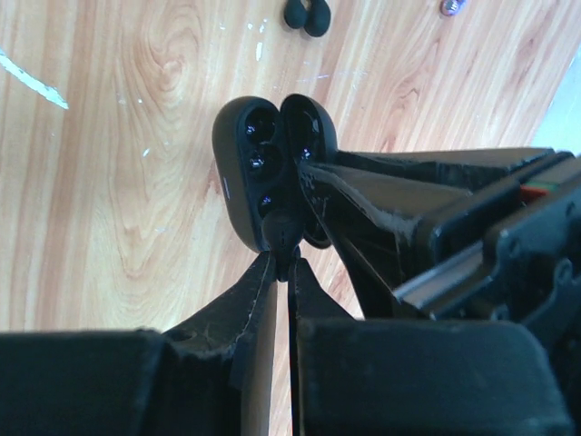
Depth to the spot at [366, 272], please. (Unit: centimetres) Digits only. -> 13.1
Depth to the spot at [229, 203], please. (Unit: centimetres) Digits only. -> 16.6
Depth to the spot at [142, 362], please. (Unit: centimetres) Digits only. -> 3.3
